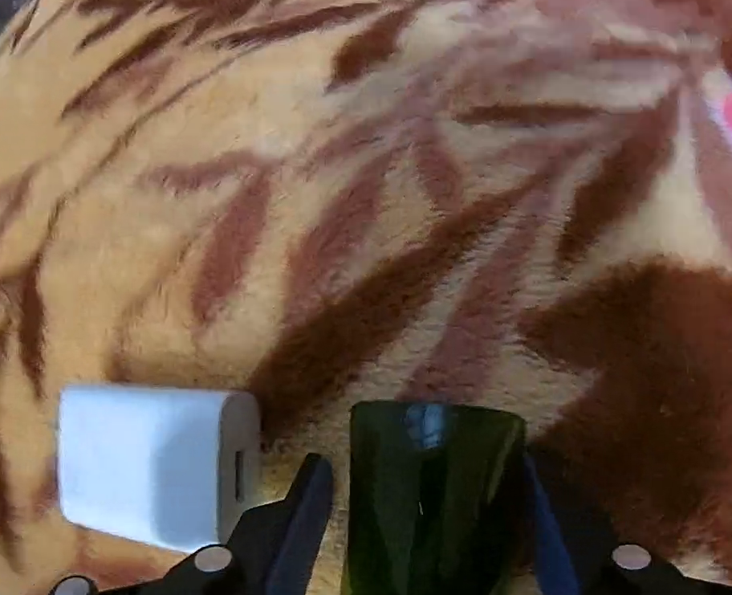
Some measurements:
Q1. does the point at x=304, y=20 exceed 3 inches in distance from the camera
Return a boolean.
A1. True

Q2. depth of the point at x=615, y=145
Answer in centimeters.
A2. Roughly 12.0 centimeters.

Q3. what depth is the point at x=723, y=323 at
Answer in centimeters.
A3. Roughly 9.8 centimeters.

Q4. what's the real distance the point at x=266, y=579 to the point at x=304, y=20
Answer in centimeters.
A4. Roughly 18.9 centimeters.

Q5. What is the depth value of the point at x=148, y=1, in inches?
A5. Roughly 8.5 inches.

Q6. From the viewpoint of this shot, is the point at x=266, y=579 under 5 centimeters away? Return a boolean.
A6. False

